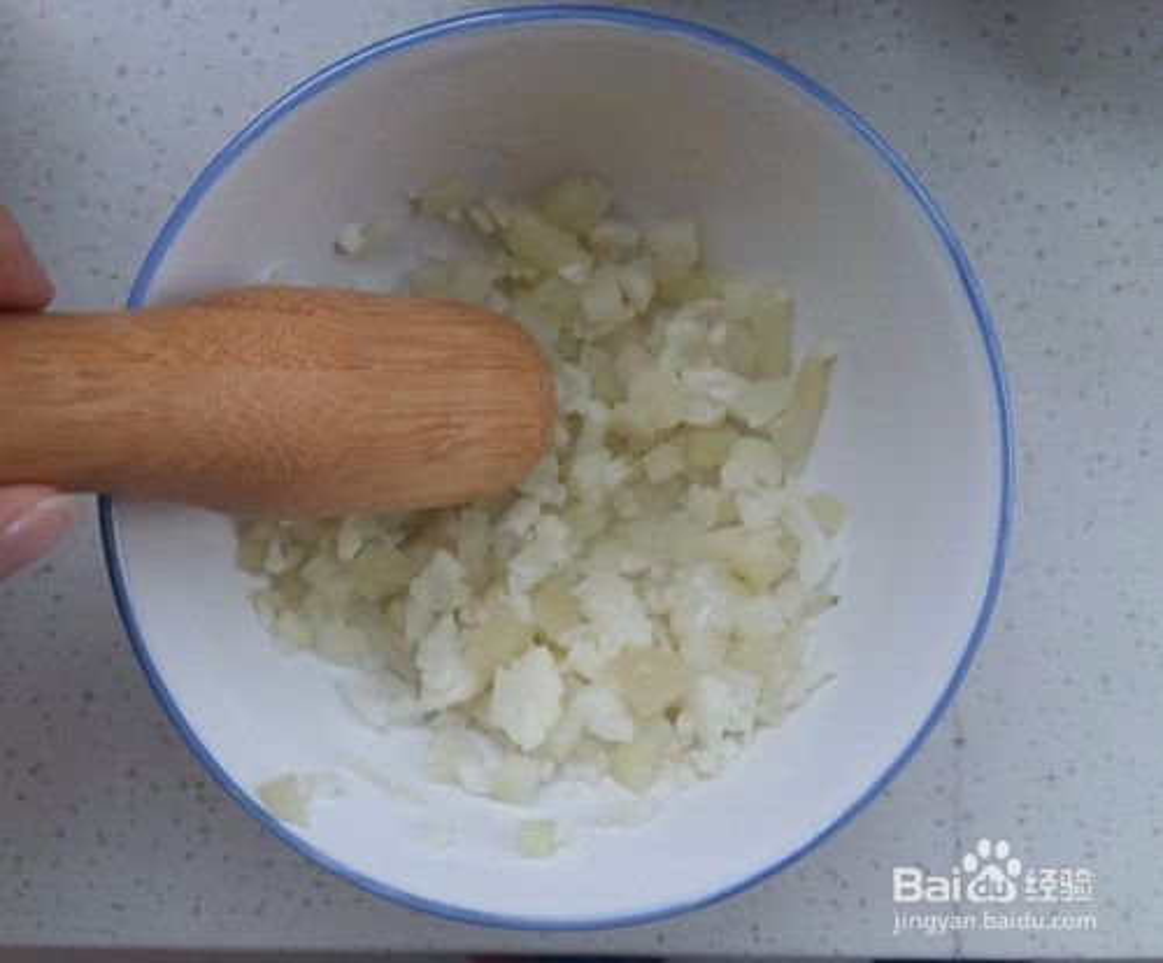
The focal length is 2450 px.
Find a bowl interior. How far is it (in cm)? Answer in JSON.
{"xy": [866, 445], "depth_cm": 34.9}
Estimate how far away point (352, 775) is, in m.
0.344
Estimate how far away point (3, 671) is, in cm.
36.7
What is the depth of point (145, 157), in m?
0.366
